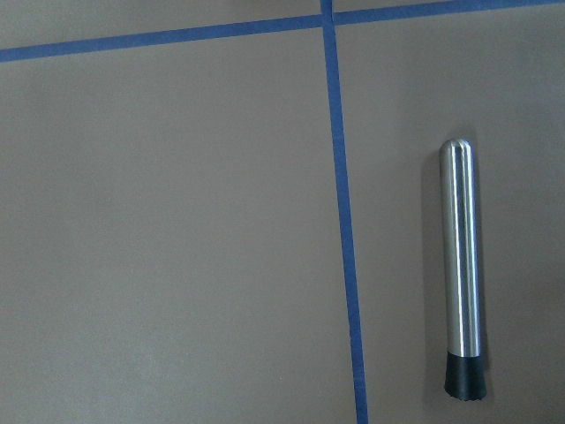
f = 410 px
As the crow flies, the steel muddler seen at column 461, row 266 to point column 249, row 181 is 18.3 cm.
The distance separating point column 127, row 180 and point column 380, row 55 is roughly 23.0 cm.
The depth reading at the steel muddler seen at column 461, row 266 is 32.6 cm.
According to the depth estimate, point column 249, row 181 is 34.0 cm from the camera.
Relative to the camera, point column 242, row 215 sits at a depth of 34.3 cm.
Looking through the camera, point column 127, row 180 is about 34.1 cm away.
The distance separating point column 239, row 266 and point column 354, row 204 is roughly 10.9 cm.
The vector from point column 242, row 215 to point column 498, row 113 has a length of 22.5 cm.
